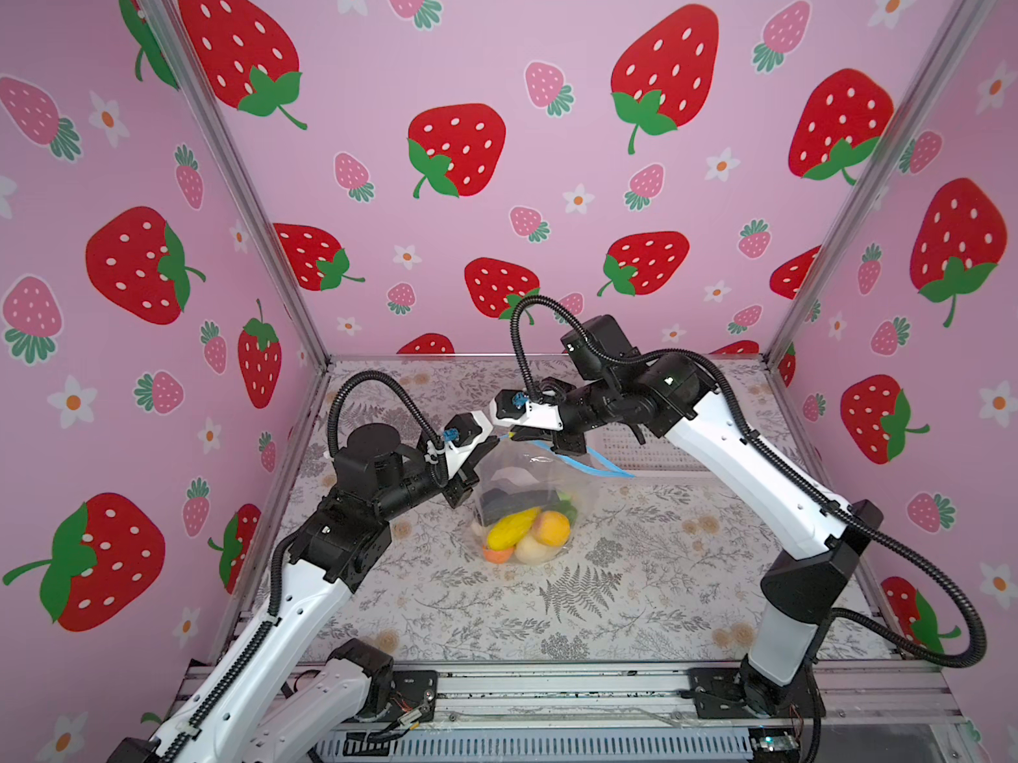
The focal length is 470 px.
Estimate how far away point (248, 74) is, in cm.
78.5
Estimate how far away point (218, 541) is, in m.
0.859
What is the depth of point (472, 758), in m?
0.710
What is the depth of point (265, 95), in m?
0.807
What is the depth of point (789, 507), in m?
0.455
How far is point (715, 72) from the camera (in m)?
0.783
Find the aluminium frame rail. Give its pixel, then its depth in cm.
(484, 715), 74.3 cm
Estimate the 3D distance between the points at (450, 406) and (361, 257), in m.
0.391
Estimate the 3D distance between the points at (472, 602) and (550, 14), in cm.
97.9
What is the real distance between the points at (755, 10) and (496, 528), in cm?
92.9
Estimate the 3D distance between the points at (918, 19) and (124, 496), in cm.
137.2
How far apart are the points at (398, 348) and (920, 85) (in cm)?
116.2
